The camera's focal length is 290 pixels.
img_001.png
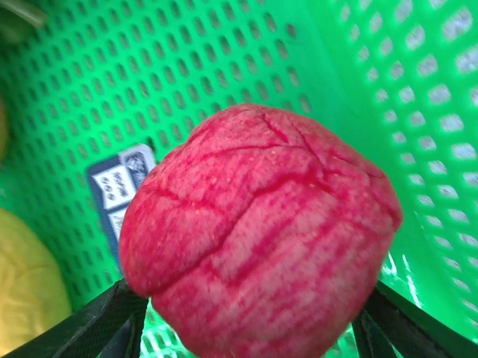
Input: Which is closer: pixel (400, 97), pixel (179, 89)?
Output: pixel (400, 97)
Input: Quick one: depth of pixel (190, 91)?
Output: 12.3 cm
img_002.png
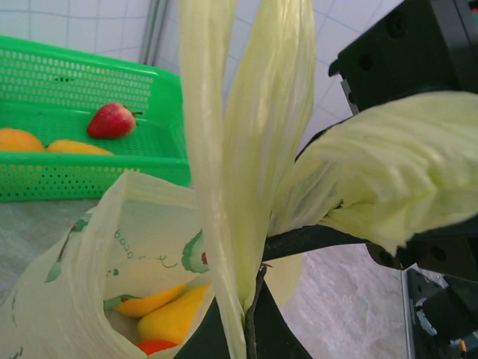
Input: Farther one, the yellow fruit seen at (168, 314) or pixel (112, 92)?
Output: pixel (112, 92)
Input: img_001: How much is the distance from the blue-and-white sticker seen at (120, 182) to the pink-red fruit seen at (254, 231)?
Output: 9.0 cm
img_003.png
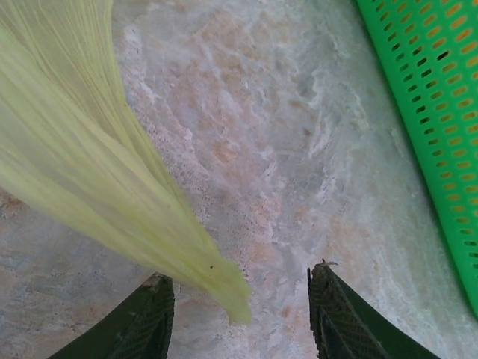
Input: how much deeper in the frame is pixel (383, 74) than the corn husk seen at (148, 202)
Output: 9.7 cm
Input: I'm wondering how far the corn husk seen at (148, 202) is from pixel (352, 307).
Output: 8.0 cm
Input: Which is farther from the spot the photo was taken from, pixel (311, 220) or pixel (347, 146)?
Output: pixel (347, 146)
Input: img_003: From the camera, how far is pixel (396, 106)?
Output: 20.9 cm
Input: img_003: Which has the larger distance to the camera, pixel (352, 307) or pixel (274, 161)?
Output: pixel (274, 161)
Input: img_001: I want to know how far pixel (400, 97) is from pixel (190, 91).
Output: 7.9 cm
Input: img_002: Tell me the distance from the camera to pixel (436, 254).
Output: 11.7 cm
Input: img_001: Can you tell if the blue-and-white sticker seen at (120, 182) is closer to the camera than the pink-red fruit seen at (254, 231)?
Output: no
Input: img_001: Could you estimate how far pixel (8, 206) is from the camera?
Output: 14.7 cm
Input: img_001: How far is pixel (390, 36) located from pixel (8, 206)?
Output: 18.1 cm
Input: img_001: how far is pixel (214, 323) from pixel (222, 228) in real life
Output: 2.0 cm
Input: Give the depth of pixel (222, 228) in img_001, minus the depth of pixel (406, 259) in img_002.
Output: -6.3 cm
